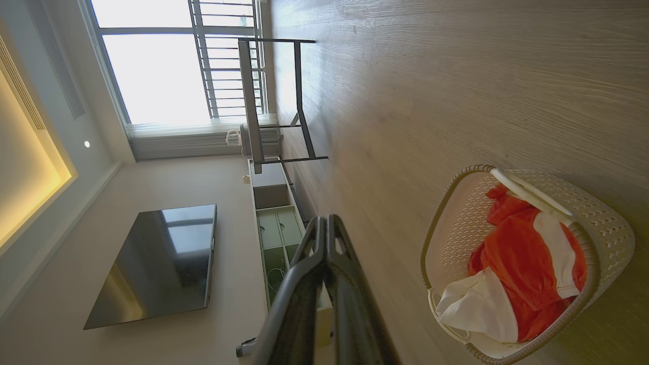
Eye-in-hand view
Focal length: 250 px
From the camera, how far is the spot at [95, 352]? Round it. 54 inches
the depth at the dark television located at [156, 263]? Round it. 72 inches
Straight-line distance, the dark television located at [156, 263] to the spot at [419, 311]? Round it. 73 inches
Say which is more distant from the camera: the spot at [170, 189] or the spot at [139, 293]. the spot at [170, 189]
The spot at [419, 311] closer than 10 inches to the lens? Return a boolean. false
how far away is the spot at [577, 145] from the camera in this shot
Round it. 14 inches
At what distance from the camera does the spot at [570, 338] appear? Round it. 15 inches
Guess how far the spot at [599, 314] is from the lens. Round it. 14 inches
